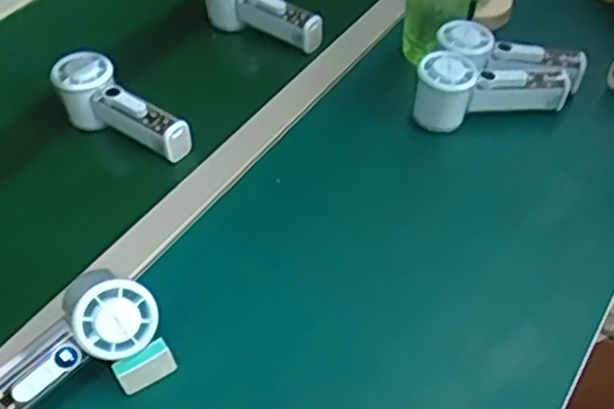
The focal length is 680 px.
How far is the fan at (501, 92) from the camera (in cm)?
69.4
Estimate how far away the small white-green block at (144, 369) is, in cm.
49.7
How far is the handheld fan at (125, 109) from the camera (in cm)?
67.0
